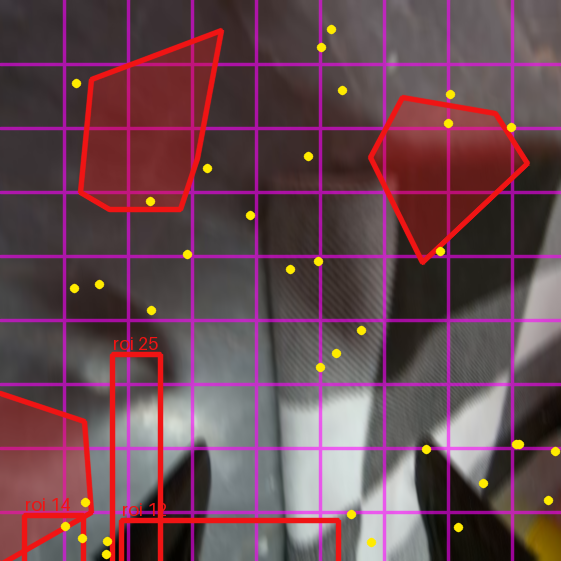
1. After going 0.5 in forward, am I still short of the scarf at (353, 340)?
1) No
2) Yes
2)
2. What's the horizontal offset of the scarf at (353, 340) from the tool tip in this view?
0.6 in right.
